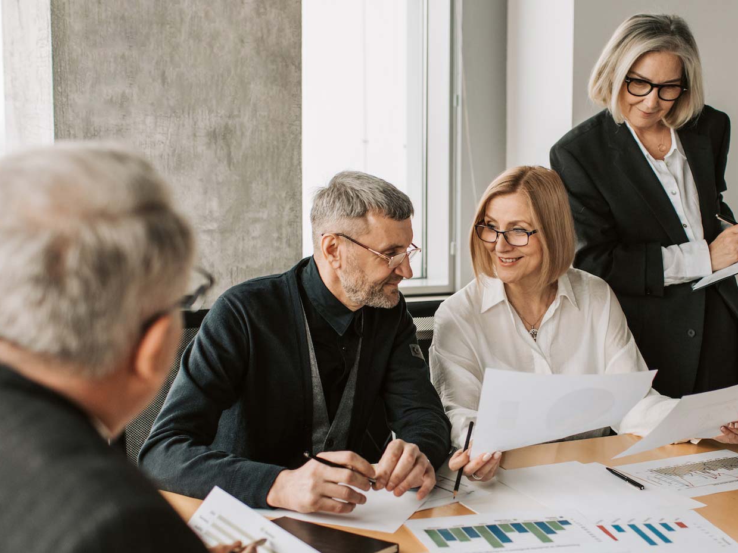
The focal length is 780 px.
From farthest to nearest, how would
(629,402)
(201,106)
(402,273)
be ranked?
(201,106) > (402,273) > (629,402)

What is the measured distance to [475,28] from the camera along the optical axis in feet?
9.96

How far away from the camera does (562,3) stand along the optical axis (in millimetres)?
2767

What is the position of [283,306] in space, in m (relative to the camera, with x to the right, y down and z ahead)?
(-0.19, 0.07, 1.77)

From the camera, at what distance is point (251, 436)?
1.73m

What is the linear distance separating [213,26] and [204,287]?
181 centimetres

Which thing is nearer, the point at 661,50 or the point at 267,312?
the point at 267,312

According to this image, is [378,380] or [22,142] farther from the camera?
[22,142]

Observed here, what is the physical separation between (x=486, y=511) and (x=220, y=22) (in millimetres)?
1835

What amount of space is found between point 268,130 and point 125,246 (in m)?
2.01

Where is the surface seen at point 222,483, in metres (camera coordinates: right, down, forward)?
(-0.25, 0.35, 1.34)

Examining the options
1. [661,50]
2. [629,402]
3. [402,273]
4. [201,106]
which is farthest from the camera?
[201,106]

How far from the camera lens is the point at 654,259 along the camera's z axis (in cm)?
217

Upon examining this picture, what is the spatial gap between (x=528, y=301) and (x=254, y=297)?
2.51 ft

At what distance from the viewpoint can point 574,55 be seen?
272cm

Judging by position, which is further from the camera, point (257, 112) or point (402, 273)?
point (257, 112)

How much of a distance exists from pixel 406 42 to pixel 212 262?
124 cm

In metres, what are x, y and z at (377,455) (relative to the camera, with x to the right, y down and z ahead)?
(0.02, 0.45, 1.97)

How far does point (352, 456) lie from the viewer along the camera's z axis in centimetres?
131

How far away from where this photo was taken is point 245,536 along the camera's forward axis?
45.6 inches

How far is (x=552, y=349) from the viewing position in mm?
2032

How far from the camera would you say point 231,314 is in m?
1.71

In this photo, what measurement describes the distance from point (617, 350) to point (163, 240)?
62.8 inches
